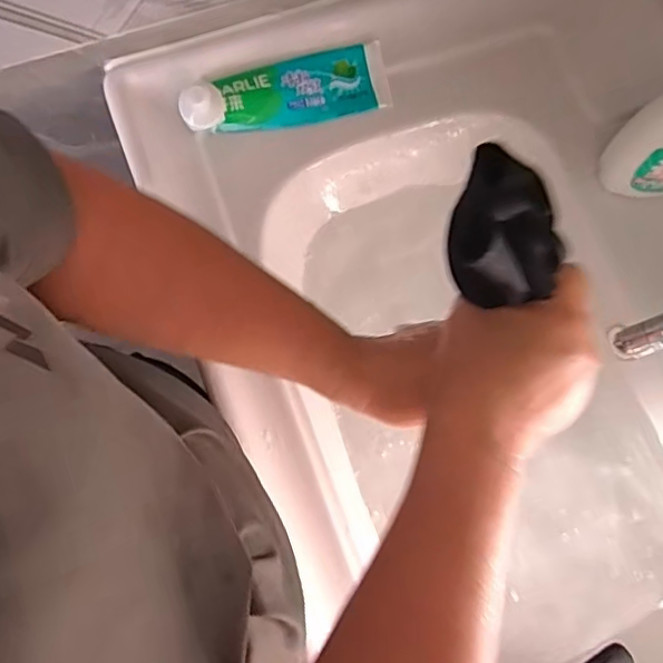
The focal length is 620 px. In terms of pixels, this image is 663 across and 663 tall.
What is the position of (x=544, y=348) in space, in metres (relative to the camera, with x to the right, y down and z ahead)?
(0.101, 0.008, 0.306)

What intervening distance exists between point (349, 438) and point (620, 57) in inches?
15.88

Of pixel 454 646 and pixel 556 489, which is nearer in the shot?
pixel 454 646

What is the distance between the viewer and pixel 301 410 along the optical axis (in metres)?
0.487

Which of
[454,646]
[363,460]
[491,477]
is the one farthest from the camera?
[363,460]

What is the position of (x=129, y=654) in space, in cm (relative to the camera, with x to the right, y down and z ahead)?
(-6.1, 9.7, 18.4)

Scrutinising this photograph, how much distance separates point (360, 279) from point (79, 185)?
0.309 metres

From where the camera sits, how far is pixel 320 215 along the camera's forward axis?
1.841 ft

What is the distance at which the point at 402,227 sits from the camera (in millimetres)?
585

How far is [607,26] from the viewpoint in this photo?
550 millimetres

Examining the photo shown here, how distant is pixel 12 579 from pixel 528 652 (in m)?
0.461

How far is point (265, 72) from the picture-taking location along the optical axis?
520 mm

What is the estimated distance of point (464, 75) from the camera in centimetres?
55.3

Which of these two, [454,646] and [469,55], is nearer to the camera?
[454,646]

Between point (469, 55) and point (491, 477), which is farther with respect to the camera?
point (469, 55)

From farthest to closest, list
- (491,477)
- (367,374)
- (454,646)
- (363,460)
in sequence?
(363,460) > (367,374) > (491,477) > (454,646)

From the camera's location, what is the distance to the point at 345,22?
0.531 m

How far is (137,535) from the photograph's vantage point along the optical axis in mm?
206

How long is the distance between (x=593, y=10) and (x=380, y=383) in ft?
1.345

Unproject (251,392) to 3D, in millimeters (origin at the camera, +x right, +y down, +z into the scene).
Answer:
(-62, 47, 472)

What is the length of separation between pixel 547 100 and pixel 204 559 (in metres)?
0.487

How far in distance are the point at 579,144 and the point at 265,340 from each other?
37.1 centimetres

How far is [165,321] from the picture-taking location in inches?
12.77
